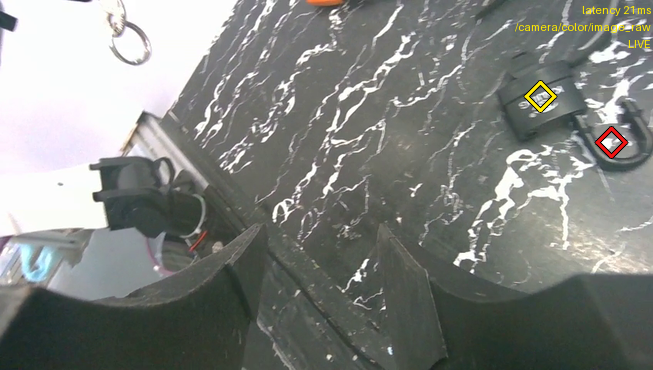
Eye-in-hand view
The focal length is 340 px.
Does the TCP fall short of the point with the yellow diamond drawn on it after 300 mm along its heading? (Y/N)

N

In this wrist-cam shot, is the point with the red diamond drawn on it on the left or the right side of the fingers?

right

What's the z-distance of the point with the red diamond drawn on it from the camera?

264 mm

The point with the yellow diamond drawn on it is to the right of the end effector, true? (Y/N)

Y

